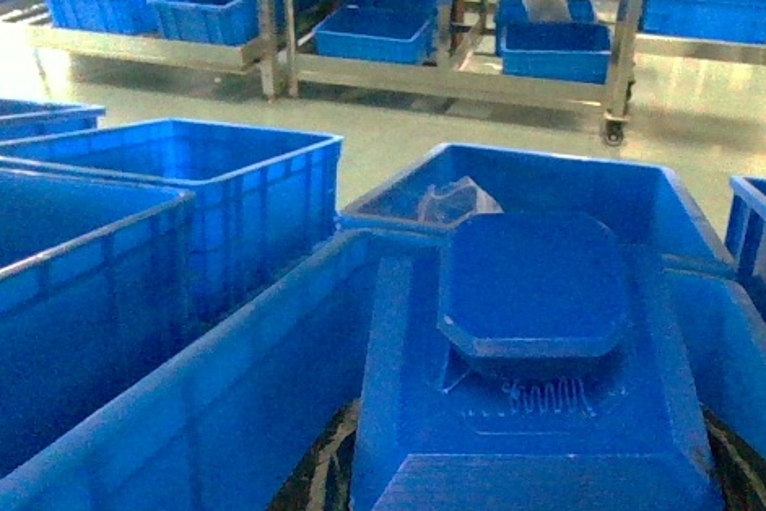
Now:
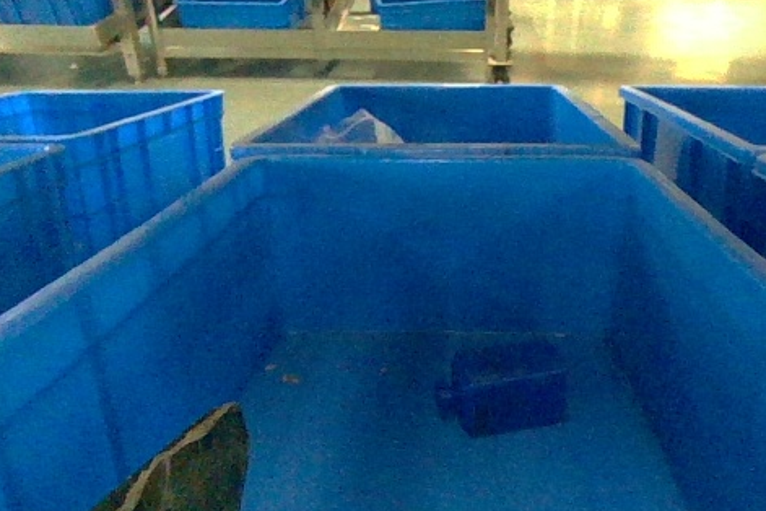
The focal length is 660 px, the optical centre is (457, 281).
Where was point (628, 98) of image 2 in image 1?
[737, 191]
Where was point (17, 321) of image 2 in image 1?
[132, 405]
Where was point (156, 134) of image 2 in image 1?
[277, 178]
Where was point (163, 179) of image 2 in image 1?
[276, 220]
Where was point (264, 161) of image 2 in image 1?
[368, 234]
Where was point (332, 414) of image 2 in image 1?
hidden
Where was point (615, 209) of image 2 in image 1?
[701, 327]
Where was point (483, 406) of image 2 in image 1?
out of view
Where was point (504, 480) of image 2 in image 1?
out of view
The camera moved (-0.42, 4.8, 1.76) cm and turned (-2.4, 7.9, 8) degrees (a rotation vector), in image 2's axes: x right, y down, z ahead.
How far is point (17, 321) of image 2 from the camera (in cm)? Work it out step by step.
Match in image 1: (132, 405)
Lens distortion: small
Without the rotation = (132, 405) rotated by (2.4, -7.9, -8) degrees = (35, 439)
Parallax in y = 439 - 321 = 118 px
Pixels from centre = 439 - 281 = 158 px
Depth = (focal length * move down - pixels from centre * move ahead) / parallax = (660 * 4.8 - 158 * 1.76) / 118 = (3168 - 278.08) / 118 = 2889.92 / 118 = 24.5 cm
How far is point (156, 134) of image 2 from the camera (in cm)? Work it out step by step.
Match in image 1: (277, 178)
Lens distortion: small
Without the rotation = (277, 178) rotated by (2.4, -7.9, -8) degrees = (158, 178)
Parallax in y = 178 - 134 = 44 px
Pixels from centre = 178 - 281 = -103 px
Depth = (focal length * move down - pixels from centre * move ahead) / parallax = (660 * 4.8 - (-103) * 1.76) / 44 = (3168 - (-181.28)) / 44 = 3349.28 / 44 = 76.1 cm
